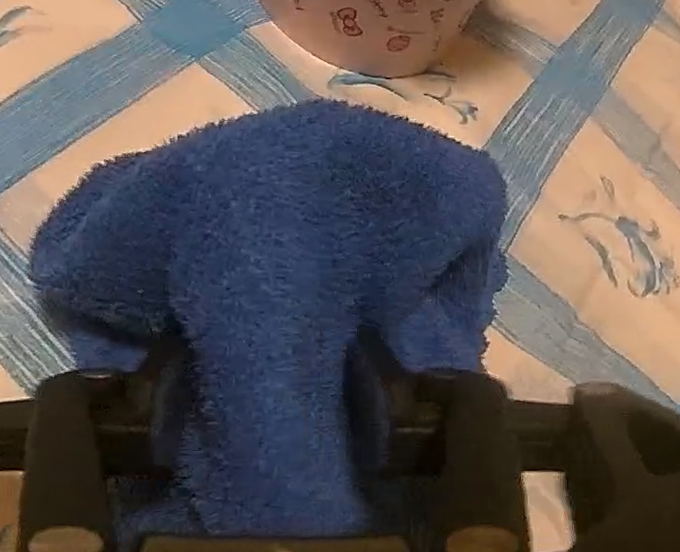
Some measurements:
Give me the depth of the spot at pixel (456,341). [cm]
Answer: 16.0 cm.
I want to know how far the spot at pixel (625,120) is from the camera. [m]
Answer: 0.286 m.
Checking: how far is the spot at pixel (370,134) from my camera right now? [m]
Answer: 0.150 m.
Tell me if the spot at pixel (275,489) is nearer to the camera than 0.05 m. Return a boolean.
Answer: False
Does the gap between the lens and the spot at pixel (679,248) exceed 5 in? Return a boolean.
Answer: True
